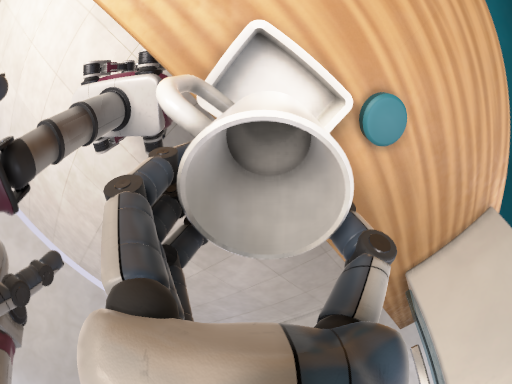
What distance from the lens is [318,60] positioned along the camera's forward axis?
0.939 feet

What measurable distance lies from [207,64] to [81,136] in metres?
0.497

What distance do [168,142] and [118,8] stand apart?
3.951 ft

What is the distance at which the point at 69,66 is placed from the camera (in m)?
0.937

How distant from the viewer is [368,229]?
0.094 metres

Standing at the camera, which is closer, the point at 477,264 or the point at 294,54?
the point at 294,54

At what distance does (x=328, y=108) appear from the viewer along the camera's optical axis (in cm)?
32.5

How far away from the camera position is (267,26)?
221 millimetres

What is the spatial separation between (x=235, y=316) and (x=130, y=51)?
357.5cm

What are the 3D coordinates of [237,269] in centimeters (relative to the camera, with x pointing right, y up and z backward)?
(-20.2, -84.6, -215.5)

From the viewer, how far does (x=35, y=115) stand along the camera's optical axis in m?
1.097

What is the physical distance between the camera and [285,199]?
0.147 meters

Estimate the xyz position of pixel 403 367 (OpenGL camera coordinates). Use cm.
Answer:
(3.4, -4.0, -2.7)

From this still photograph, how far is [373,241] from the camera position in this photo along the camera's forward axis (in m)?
0.085

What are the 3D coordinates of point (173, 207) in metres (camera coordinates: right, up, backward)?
(-0.044, -0.008, -0.104)

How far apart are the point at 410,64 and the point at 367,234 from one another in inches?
15.80

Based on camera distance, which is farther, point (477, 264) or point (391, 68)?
point (477, 264)

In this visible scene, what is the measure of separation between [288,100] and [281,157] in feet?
0.221

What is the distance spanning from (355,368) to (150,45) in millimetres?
422

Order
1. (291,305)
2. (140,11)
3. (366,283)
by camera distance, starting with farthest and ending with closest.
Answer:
(291,305) → (140,11) → (366,283)

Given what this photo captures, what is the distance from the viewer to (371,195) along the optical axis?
437mm

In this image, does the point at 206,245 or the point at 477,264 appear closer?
the point at 477,264

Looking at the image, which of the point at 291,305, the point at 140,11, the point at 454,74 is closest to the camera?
the point at 140,11
